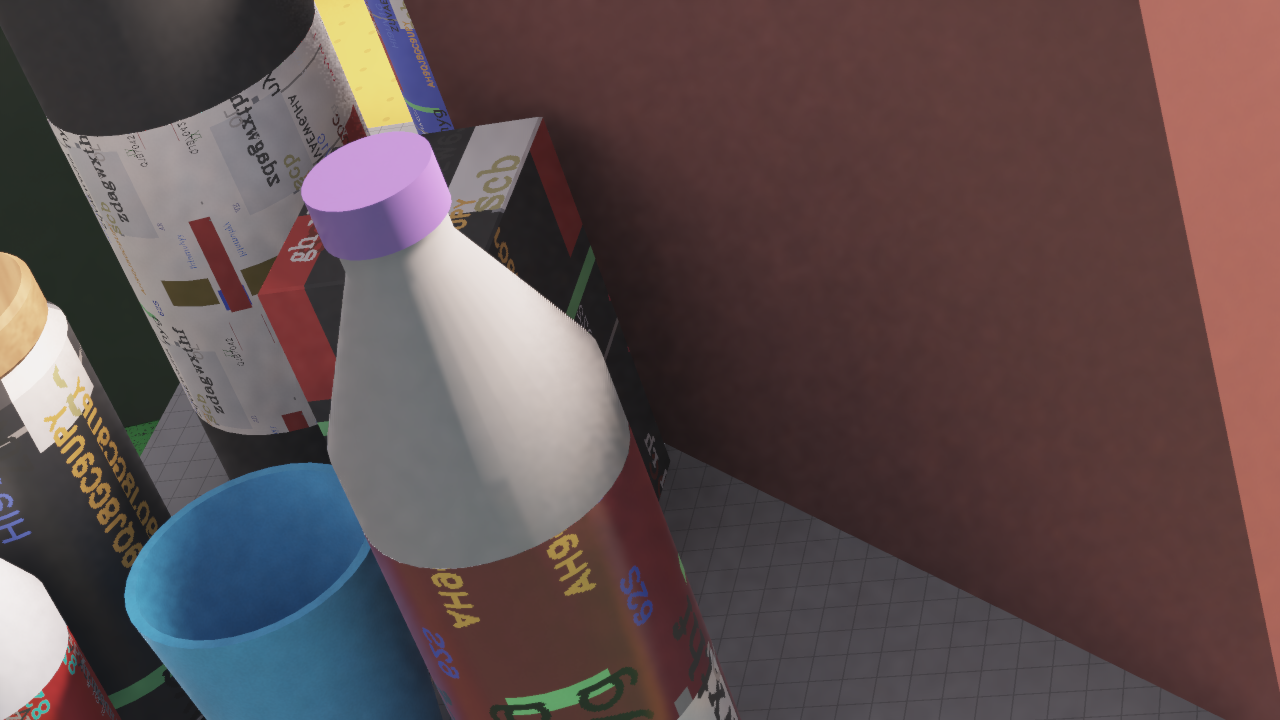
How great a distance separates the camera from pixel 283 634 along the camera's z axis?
0.635 meters

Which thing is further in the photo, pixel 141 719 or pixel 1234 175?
pixel 141 719

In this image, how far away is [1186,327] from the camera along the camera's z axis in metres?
0.554

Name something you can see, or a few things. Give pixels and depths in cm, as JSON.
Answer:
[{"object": "bottle", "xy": [497, 468], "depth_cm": 55.5}]

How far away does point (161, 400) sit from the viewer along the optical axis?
264.9 centimetres

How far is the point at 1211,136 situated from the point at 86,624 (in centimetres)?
35.7

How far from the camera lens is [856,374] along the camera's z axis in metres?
0.680

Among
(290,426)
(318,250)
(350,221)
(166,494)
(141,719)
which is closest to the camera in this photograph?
(350,221)

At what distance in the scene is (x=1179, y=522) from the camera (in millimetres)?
602

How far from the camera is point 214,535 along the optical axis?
0.692 metres

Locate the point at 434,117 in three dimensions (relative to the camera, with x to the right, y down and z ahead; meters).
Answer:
(-0.070, -0.082, 0.852)

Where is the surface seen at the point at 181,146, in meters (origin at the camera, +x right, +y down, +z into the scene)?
(-0.134, -0.062, 0.734)

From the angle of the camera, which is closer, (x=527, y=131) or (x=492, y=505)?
(x=492, y=505)

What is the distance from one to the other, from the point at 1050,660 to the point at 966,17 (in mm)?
204

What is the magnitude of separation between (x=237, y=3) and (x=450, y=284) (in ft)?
0.675

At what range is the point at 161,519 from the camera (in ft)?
2.412

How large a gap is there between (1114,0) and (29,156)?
2.088 meters

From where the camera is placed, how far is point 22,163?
8.129 feet
